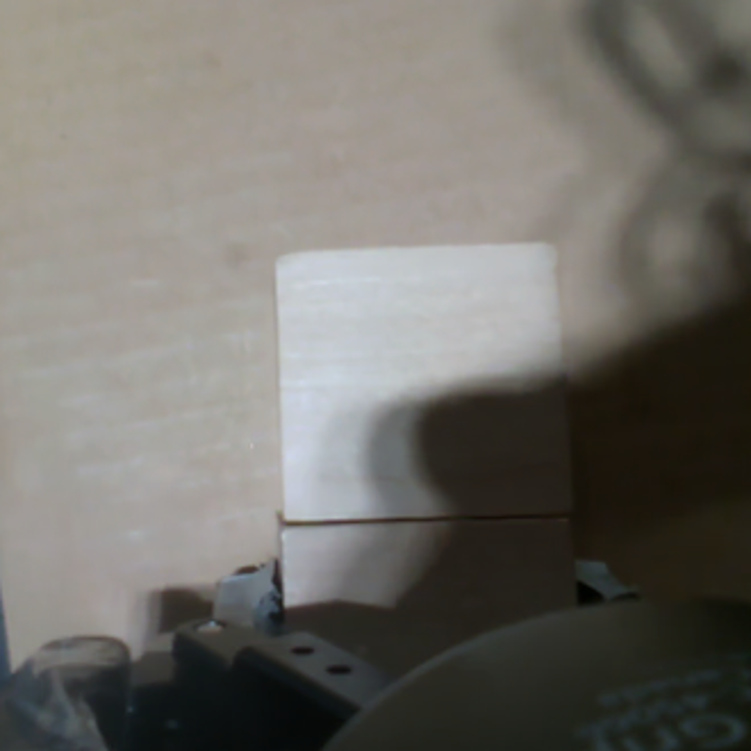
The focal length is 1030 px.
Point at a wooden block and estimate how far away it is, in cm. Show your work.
Pixel: (399, 586)
Endpoints: (285, 599), (574, 593)
Apparent span = √((574 − 285)² + (599 − 593)²) = 289 px
Physical span ≈ 4.8 cm
Distance = focal length × physical span / apparent span = 1030 × 4.8 / 289 = 17.1 cm
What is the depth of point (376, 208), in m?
0.233
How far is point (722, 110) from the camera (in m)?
0.230
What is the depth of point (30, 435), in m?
0.235
